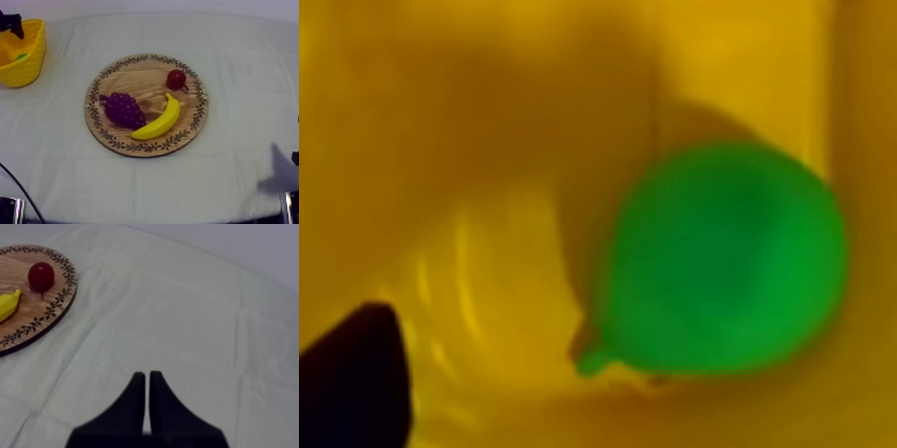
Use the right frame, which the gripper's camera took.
### How much is the width of the green pear at column 715, row 259?
3.1 inches

### farther from camera: the green pear at column 715, row 259 or the yellow basket at column 334, row 13?
the green pear

### Not the pixel distance, the real one: how far is the yellow basket at column 334, row 13 from the green pear at column 715, row 259?
5.3 inches

